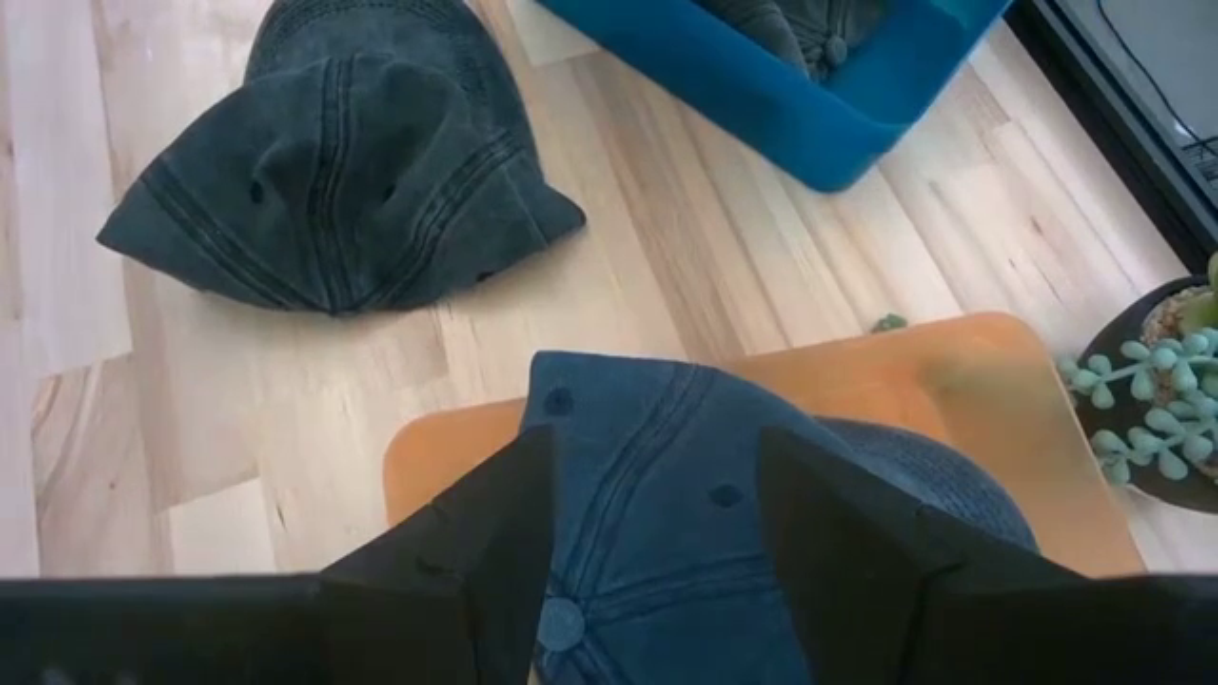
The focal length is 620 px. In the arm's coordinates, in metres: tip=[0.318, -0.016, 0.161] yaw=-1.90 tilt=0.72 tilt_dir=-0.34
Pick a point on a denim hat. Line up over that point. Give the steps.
Denim hat: pixel (678, 548)
Where the gripper would land: (635, 511)
Offset right in the picture ~ 0.013 m
Offset up in the picture ~ -0.011 m
Picture right, in the arm's axes = (cos(yaw), sin(yaw)) = (cos(-1.90), sin(-1.90)) = (-0.323, -0.946)
Picture up, in the arm's axes = (-sin(yaw), cos(yaw)) = (0.946, -0.323)
Move = offset right * picture right + offset up * picture up = 0.013 * (-0.323, -0.946) + (-0.011) * (0.946, -0.323) = (-0.015, -0.009) m
Goal = tip + move = (0.318, -0.016) + (-0.015, -0.009) = (0.303, -0.025) m
Length of the move = sqrt((-0.015)**2 + (-0.009)**2) = 0.017 m
Lined up before moving (within 0.02 m)? 0.017 < 0.02, so yes
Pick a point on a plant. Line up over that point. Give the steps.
Plant: pixel (1169, 371)
Where the gripper would land: (635, 511)
Offset right in the picture ~ 0.203 m
Offset up in the picture ~ 0.055 m
Picture right, in the arm's axes = (cos(yaw), sin(yaw)) = (cos(-1.90), sin(-1.90)) = (-0.323, -0.946)
Picture up, in the arm's axes = (-sin(yaw), cos(yaw)) = (0.946, -0.323)
Move = offset right * picture right + offset up * picture up = 0.203 * (-0.323, -0.946) + 0.055 * (0.946, -0.323) = (-0.014, -0.210) m
Goal = tip + move = (0.318, -0.016) + (-0.014, -0.210) = (0.304, -0.226) m
Length of the move = sqrt((-0.014)**2 + (-0.210)**2) = 0.210 m
Lined up before moving (within 0.02 m)? 0.210 >= 0.02, so no
